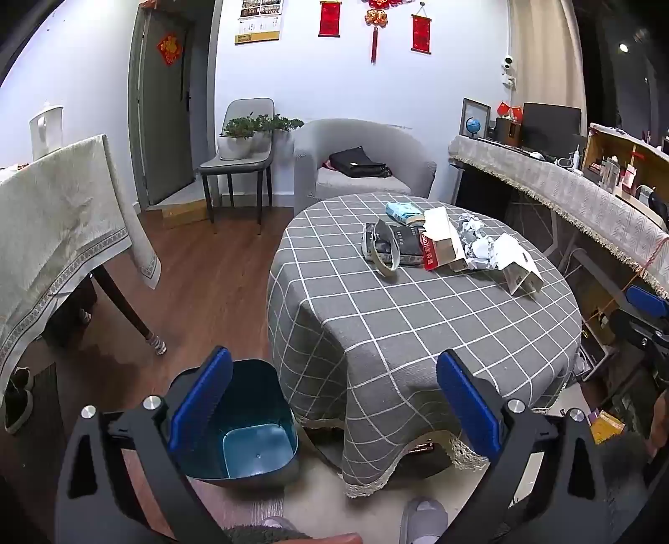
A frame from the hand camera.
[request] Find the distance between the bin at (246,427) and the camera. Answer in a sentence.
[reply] Relative to the camera, the bin at (246,427) sits at a depth of 0.574 m.
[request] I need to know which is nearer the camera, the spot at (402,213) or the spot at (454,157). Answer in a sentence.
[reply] Of the spot at (402,213) and the spot at (454,157), nearest the camera position is the spot at (402,213).
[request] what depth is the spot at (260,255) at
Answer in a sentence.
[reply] The distance between the camera and the spot at (260,255) comes out to 1.286 m.
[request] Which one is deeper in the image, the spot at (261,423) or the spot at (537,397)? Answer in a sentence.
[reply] Checking the spot at (537,397) against the spot at (261,423), the farther from the camera turns out to be the spot at (261,423).
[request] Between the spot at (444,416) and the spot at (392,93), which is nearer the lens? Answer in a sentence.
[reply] From the camera's viewpoint, the closer of the spot at (392,93) and the spot at (444,416) is the spot at (444,416).
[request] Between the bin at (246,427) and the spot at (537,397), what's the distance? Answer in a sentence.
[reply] The straight-line distance between the bin at (246,427) and the spot at (537,397) is 0.655 m.
